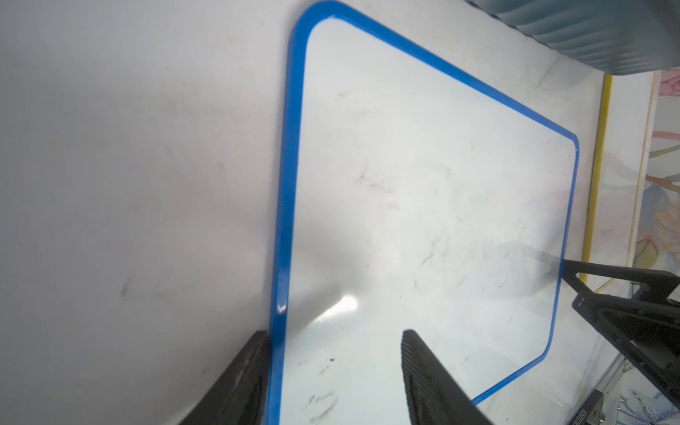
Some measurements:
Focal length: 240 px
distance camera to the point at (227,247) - 8.5 cm
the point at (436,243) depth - 14.2 cm
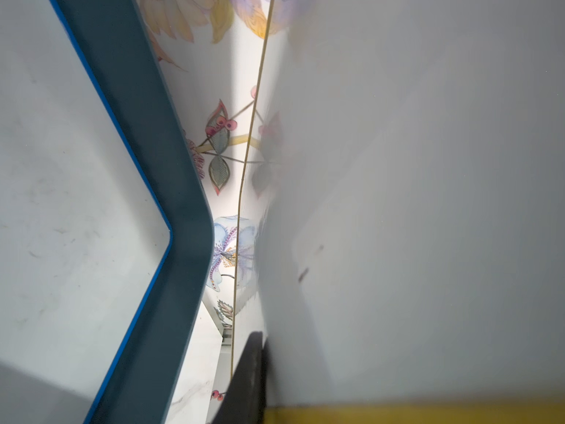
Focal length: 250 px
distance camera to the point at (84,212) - 19.9 cm
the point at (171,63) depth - 24.2 cm
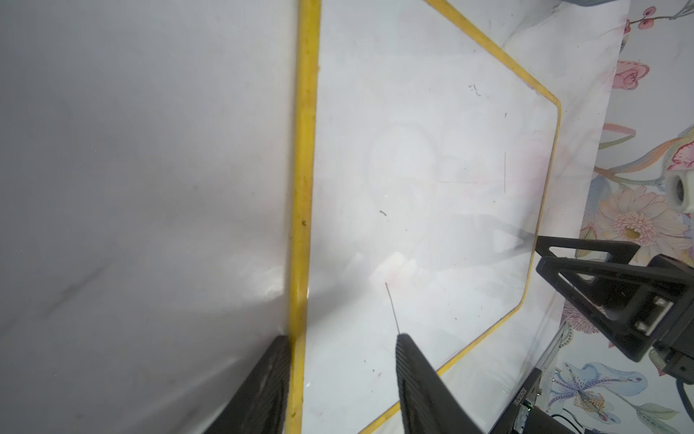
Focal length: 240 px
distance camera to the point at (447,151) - 13.7 cm
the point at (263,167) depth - 7.7 cm
